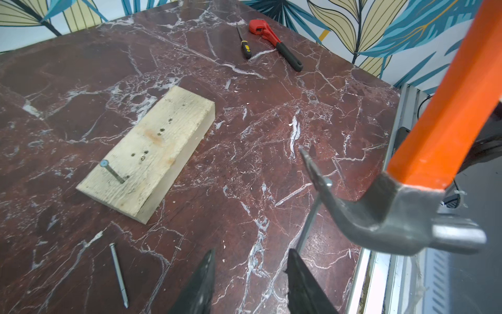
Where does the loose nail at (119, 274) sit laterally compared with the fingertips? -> 6.0 inches left.
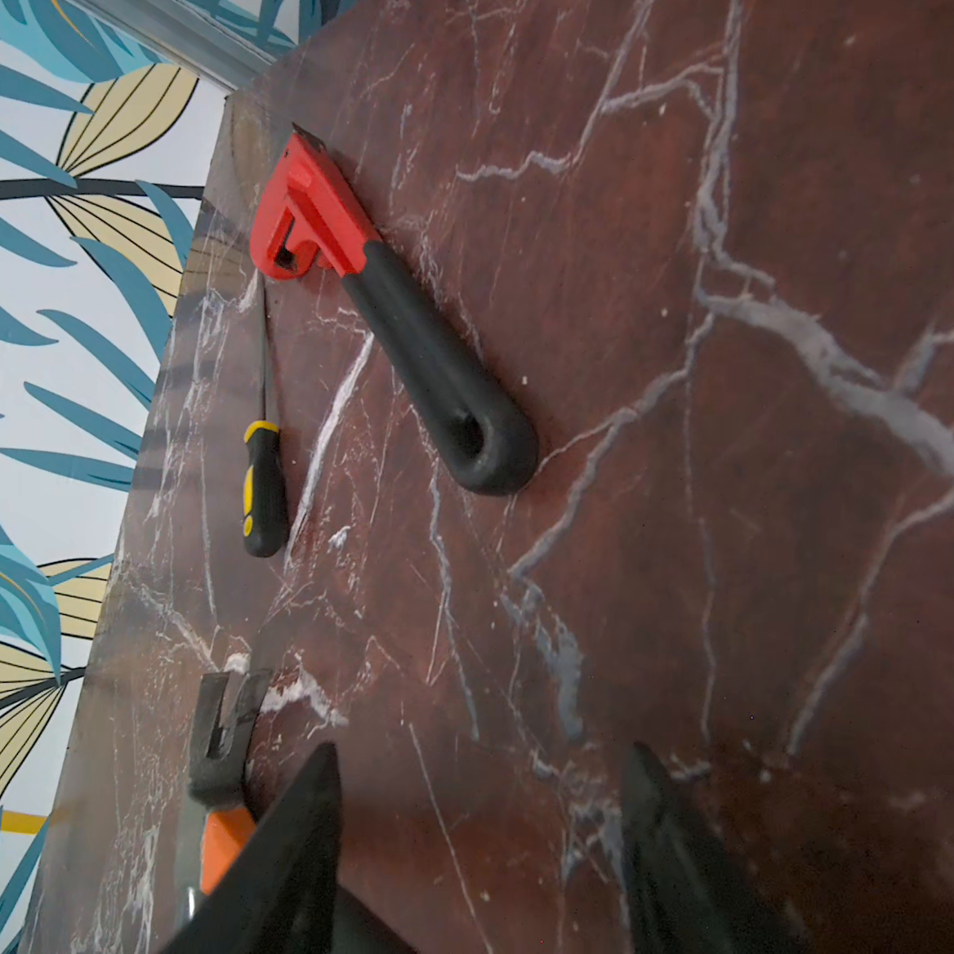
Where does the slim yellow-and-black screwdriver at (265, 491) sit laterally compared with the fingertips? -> 3.7 inches left.
